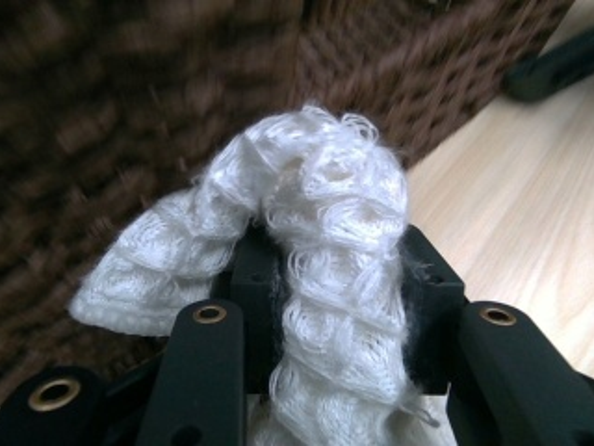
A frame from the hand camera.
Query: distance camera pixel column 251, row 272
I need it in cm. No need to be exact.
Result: 8 centimetres.
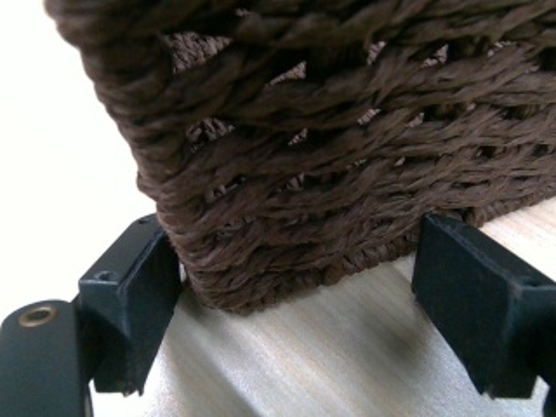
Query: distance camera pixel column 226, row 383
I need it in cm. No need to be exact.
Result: 10 centimetres.
